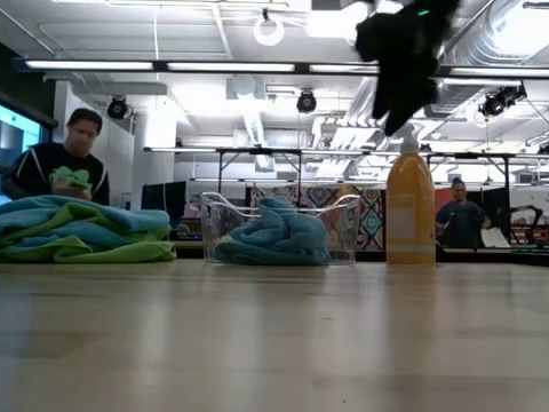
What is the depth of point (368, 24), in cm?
39.3
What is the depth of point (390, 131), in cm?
48.8
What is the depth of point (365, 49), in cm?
49.1
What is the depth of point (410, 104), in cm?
48.6
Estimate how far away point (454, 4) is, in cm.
43.5
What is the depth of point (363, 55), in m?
0.506
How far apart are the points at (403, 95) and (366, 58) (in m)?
0.074
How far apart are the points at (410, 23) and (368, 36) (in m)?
0.051
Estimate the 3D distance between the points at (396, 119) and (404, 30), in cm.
13.2
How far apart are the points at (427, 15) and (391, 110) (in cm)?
11.5
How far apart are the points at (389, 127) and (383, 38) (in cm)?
10.9
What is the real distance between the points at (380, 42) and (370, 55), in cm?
3.3
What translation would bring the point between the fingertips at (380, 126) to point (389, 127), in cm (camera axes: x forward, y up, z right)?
2.1, 0.3, 1.7
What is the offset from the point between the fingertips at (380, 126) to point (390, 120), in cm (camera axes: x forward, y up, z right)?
2.2, 1.2, 1.9
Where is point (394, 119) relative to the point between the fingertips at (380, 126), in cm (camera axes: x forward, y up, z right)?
2.0, 1.3, 2.3
